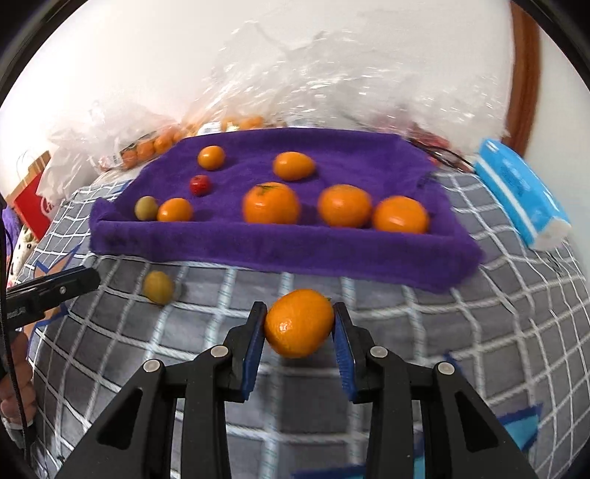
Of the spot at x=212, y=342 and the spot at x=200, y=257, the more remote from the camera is the spot at x=200, y=257.
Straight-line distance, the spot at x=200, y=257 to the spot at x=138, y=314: 7.0 cm.
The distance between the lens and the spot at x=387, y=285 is 14.5 cm.
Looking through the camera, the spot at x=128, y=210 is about 20.1 cm away.
